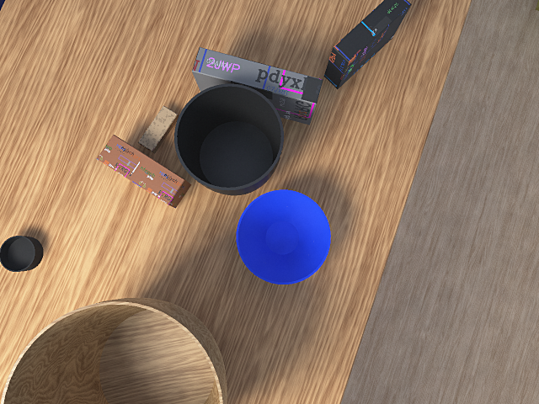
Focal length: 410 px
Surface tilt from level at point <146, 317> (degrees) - 0°
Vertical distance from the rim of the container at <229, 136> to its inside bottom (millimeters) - 82 millimetres
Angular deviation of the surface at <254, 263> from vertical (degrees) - 36°
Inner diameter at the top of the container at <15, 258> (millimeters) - 36 millimetres
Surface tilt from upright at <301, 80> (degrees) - 90°
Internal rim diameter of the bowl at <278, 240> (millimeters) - 91 millimetres
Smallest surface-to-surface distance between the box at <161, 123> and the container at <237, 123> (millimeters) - 34 millimetres
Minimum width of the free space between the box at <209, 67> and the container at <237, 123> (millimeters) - 8 millimetres
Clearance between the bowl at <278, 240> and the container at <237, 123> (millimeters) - 8 millimetres
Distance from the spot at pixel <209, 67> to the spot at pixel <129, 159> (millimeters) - 125 millimetres
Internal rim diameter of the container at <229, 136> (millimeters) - 96 millimetres
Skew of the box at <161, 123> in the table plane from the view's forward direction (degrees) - 32°
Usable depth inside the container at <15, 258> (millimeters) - 13 millimetres
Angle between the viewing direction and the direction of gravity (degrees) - 7°
